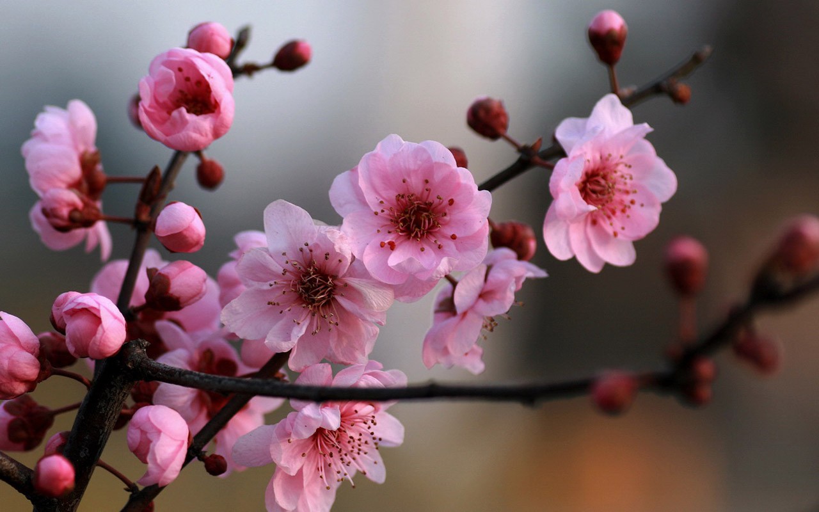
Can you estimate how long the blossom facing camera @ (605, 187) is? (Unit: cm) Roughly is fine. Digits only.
3
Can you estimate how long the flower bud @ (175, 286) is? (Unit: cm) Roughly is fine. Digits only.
1
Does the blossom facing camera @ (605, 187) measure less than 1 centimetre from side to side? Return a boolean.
false
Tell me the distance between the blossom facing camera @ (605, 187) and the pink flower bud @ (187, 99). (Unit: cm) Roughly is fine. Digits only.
7
